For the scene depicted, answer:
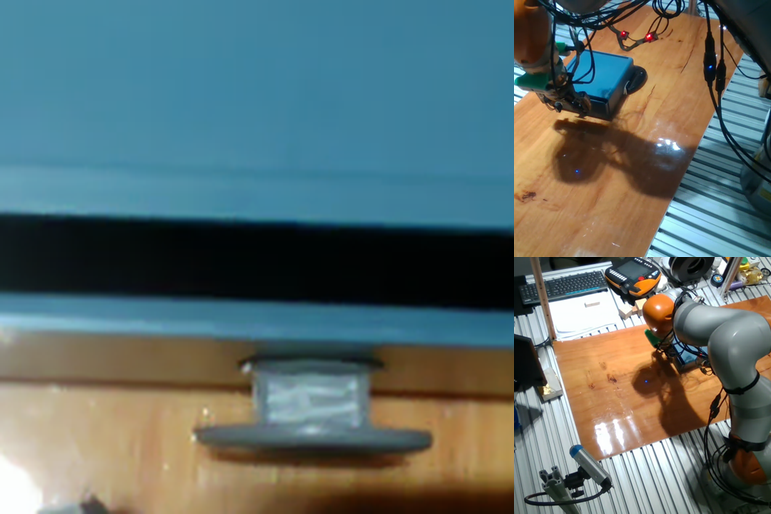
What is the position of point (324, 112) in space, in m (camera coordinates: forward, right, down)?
(0.195, 0.011, -0.023)

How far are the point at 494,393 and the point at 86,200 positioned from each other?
0.108 meters

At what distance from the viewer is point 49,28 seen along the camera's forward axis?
0.627ft

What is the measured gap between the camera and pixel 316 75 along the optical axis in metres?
0.196

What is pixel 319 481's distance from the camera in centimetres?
25.3

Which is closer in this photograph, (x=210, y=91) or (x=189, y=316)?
(x=210, y=91)

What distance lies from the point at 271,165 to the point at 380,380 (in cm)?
6.4

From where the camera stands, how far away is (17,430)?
0.810 ft

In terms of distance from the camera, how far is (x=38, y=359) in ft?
0.714

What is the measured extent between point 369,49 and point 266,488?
98 millimetres

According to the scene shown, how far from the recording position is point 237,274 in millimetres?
238

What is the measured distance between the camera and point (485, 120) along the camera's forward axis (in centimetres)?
19.9

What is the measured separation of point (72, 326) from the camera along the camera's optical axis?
0.186 metres

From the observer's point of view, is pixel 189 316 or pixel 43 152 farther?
pixel 189 316

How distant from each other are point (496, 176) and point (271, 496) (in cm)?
9.0

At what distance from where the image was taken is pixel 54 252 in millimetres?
227

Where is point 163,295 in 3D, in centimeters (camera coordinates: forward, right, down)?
(24.5, -1.9, 0.8)

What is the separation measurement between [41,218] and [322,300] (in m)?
0.081

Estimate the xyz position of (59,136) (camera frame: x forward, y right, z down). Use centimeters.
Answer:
(18.6, -3.1, -1.9)

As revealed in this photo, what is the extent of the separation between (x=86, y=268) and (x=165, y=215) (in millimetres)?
53
